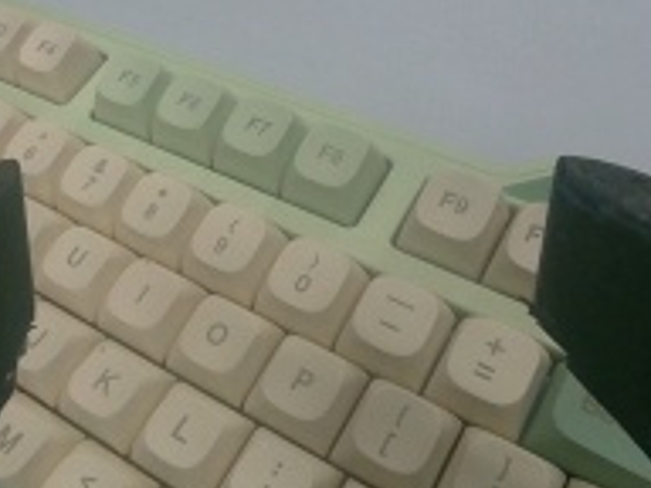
What's the camera depth reading for the keyboard @ (194, 116)? (in centimetres) Answer in JSON.
=> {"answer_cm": 16.9}
Could you check which is nearer to the camera, the point at (167, 296) or the point at (8, 310)? Answer in JSON.
=> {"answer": "point at (8, 310)"}
Camera-to-point at (106, 218) range? (in centimetres) Answer in JSON.
=> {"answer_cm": 16.2}
what's the real distance the point at (8, 310) to the point at (140, 272)
(in centimetres) Answer in JSON.
=> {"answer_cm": 6.8}
Please report the distance between the lens and the point at (520, 130). (in centimetres) Answer in JSON.
=> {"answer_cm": 21.4}
what depth is the point at (144, 5) at
(in centimetres) Answer in JSON.
=> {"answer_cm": 25.5}
Please verify whether the lens is less than 34 cm from the point at (140, 272). Answer in JSON.
=> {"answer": true}
